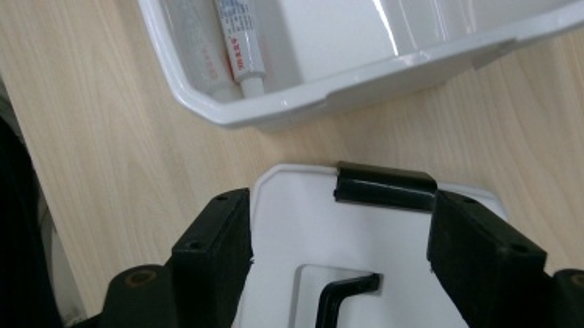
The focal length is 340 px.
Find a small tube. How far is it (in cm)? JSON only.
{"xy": [238, 39], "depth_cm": 22.5}
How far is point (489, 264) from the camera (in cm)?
7.2
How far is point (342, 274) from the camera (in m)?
0.23
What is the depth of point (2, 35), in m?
0.24
